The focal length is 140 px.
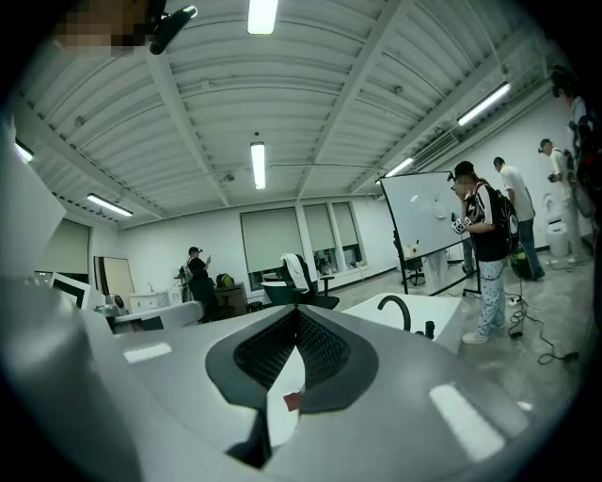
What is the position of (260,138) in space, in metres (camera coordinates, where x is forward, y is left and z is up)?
(1.814, 0.578, 1.445)

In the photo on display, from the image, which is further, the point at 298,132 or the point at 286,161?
the point at 286,161

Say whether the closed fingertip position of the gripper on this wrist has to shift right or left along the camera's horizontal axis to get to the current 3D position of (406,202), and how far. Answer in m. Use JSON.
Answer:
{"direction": "right", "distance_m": 1.099}

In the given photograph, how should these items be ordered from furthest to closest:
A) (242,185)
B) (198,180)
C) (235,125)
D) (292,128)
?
(242,185), (198,180), (292,128), (235,125)

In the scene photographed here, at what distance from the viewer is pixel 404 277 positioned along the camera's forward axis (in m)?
1.135

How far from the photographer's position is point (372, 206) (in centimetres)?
438.1

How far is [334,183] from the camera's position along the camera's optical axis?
12.065ft

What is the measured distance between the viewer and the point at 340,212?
427.1cm

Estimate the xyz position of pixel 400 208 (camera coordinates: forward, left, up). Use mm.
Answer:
(1226, -1003, 282)

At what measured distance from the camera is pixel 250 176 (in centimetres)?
270.0

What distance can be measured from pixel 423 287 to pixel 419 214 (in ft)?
6.425

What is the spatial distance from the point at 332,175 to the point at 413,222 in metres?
2.508

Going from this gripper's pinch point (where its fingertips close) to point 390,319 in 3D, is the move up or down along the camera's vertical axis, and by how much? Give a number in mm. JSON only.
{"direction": "down", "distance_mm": 484}

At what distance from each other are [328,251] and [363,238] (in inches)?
46.09

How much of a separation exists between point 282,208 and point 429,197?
3306 mm

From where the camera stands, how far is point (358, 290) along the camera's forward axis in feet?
10.456

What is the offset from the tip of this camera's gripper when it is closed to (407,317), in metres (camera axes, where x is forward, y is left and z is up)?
(0.239, -0.347, -0.201)

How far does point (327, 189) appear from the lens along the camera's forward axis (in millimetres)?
3960

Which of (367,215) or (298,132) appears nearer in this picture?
(298,132)

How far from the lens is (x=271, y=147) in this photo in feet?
6.709

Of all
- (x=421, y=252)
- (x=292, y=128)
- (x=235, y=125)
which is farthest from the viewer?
(x=292, y=128)

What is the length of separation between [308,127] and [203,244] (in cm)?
343.4

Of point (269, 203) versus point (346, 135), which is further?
point (269, 203)

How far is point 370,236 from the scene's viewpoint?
414.2cm

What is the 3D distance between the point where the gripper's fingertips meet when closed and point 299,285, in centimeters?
190.6

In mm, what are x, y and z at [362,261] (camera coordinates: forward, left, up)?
(4033, -1905, -735)

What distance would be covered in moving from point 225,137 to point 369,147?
2537mm
